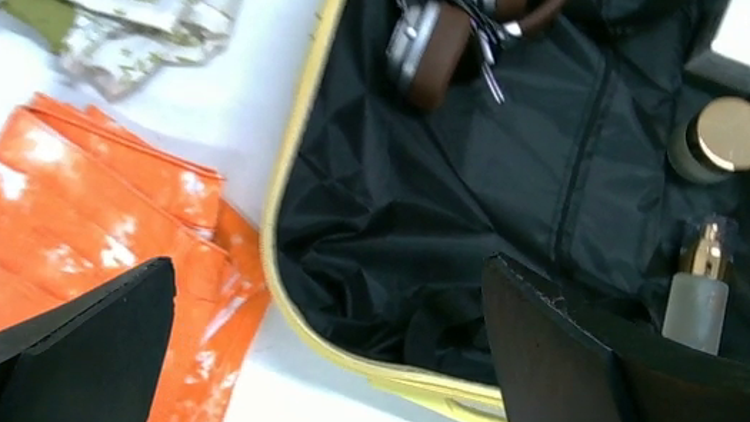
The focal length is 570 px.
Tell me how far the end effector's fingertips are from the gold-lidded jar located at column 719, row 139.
15.7 inches.
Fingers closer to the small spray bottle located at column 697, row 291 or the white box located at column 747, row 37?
The small spray bottle.
